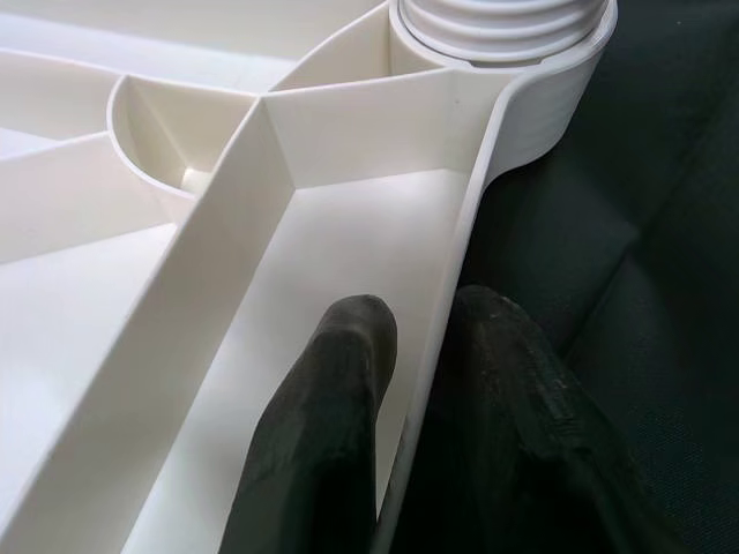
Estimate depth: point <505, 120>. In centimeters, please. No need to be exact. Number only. 13
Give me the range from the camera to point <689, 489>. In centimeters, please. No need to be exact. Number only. 9
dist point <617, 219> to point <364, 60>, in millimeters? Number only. 98
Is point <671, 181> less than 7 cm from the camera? no
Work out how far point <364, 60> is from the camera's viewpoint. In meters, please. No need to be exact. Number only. 0.16
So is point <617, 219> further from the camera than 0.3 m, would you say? no
